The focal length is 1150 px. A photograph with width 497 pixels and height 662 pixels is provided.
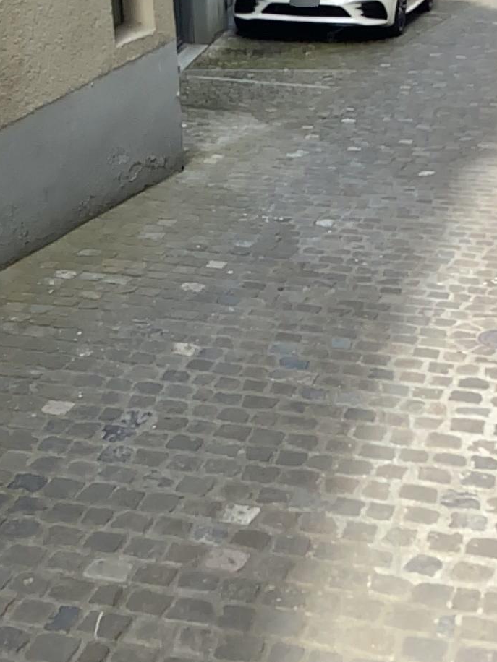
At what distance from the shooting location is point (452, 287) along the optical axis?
14.5 ft

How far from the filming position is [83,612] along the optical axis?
8.33 feet

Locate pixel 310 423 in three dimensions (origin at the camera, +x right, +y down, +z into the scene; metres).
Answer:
(0.18, 0.27, 3.40)

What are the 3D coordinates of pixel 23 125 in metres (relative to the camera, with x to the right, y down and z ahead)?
(-0.93, -0.85, 4.72)

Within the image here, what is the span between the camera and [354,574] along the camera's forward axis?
267cm

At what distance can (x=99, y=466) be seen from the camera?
316cm

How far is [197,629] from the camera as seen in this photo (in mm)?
2484

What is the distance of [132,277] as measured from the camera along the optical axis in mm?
4531

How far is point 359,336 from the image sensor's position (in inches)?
157

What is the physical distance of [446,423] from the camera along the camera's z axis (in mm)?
3377

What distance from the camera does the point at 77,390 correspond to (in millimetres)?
3597
